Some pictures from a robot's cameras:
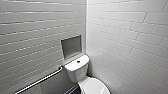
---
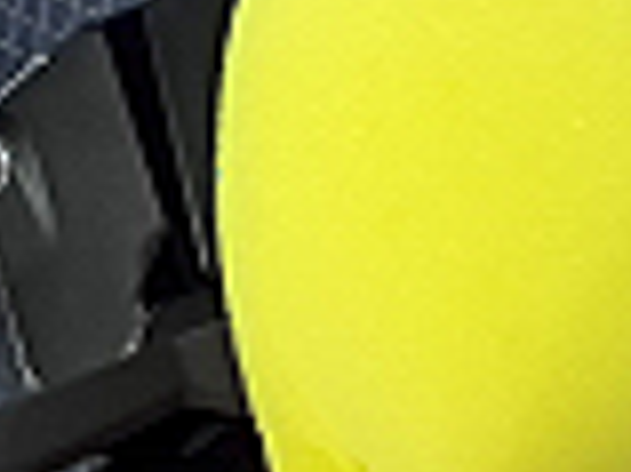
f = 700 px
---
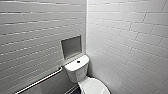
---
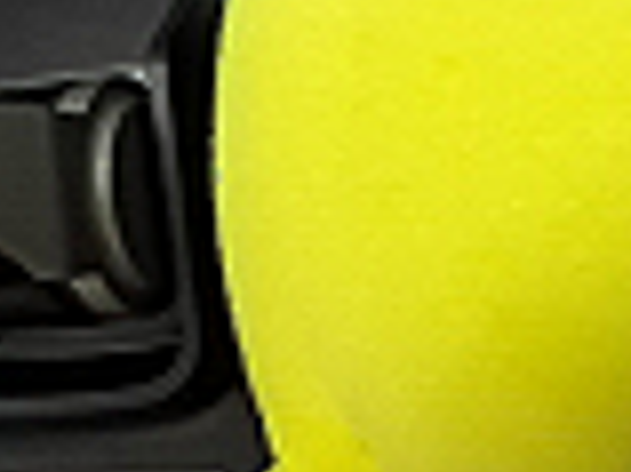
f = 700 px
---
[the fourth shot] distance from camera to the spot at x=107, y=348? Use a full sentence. In camera coordinates, the spot at x=107, y=348 has a depth of 45.2 centimeters.
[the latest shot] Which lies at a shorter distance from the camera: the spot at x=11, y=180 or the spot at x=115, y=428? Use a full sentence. Between the spot at x=11, y=180 and the spot at x=115, y=428, the lens is nearest to the spot at x=11, y=180.
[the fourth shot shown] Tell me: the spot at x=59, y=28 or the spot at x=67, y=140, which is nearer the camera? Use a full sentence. Measured from the camera, the closer of the spot at x=59, y=28 and the spot at x=67, y=140 is the spot at x=67, y=140.
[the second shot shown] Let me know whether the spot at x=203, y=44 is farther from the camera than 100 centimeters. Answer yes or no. no
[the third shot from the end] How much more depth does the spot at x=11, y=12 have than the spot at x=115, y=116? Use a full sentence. The camera's distance to the spot at x=11, y=12 is greater than its distance to the spot at x=115, y=116 by 37.6 centimeters.
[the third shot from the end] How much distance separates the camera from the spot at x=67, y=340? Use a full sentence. The range from the camera to the spot at x=67, y=340 is 65.7 centimeters.
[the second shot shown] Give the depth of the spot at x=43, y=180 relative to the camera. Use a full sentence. From where the picture was taken, the spot at x=43, y=180 is about 63.4 centimeters away.
